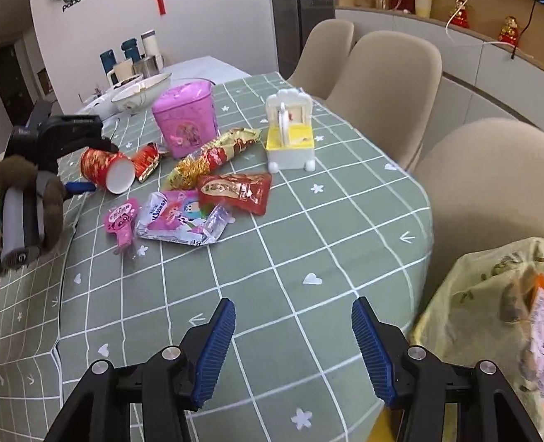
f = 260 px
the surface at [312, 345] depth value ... 161 millimetres
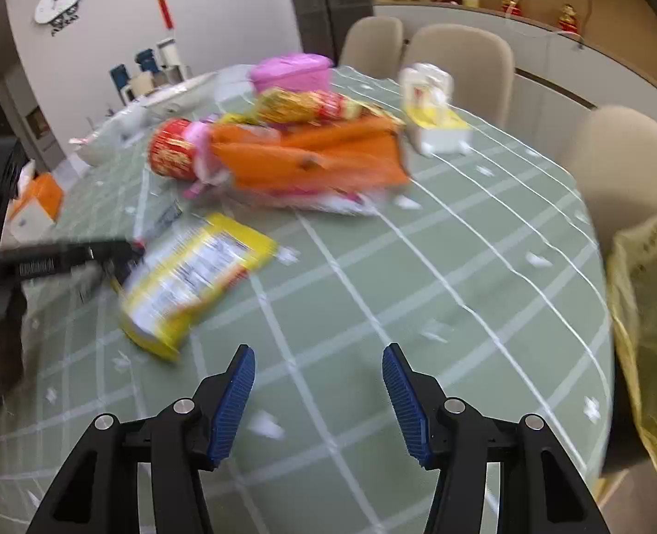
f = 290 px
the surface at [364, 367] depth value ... 138 millimetres
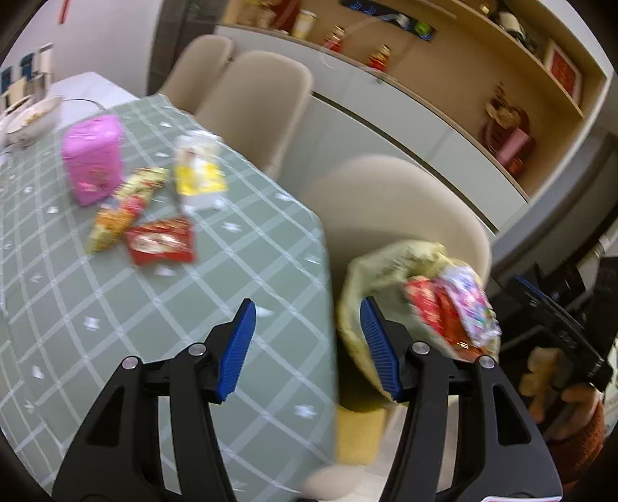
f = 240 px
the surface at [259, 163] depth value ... 814 millimetres
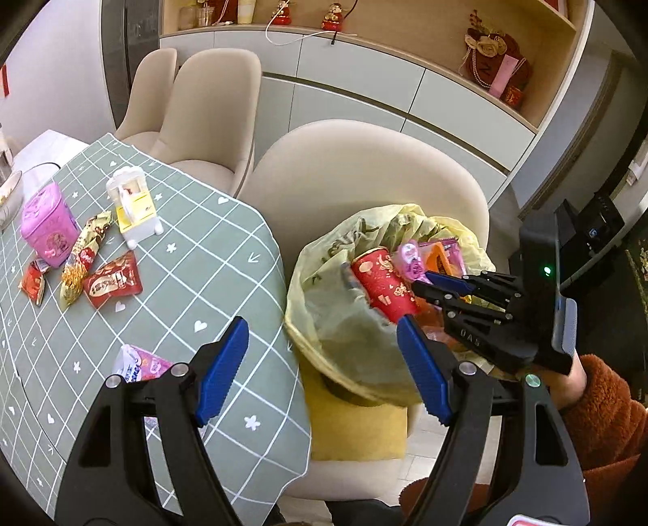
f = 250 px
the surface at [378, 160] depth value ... 302 millimetres
